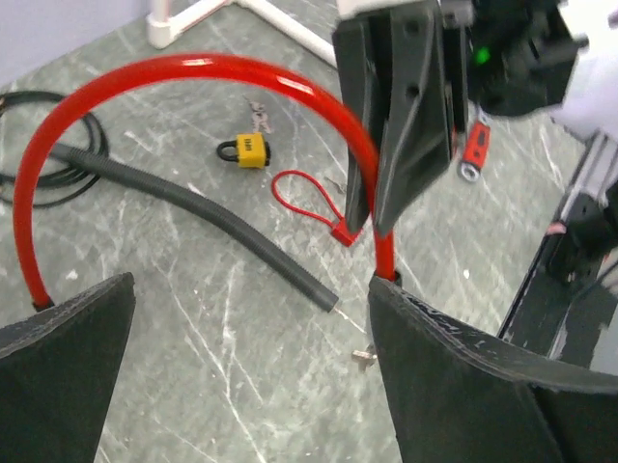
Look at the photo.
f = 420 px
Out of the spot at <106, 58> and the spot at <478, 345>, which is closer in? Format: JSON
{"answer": "spot at <478, 345>"}
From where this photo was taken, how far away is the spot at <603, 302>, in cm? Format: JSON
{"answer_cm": 64.6}
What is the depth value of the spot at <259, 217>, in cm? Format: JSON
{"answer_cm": 54.0}
